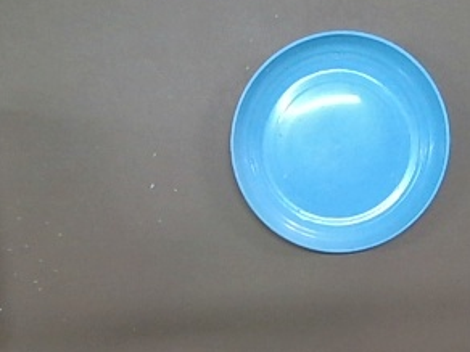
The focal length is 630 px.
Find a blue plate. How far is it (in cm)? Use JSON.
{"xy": [338, 137], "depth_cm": 58.2}
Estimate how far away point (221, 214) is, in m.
0.60
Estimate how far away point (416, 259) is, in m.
0.60
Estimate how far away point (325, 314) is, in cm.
61.7
